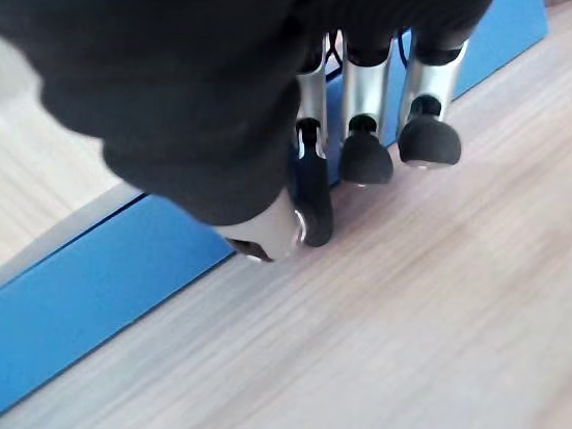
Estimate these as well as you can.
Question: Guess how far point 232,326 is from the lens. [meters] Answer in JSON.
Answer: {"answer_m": 0.116}

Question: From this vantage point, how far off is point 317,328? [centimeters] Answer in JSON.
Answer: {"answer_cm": 9.1}

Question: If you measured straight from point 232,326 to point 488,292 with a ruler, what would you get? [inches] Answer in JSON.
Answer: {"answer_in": 3.2}

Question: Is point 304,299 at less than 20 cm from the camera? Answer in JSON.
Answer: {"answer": true}

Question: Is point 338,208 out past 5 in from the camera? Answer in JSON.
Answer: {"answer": true}

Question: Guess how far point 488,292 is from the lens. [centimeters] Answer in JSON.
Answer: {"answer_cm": 7.1}

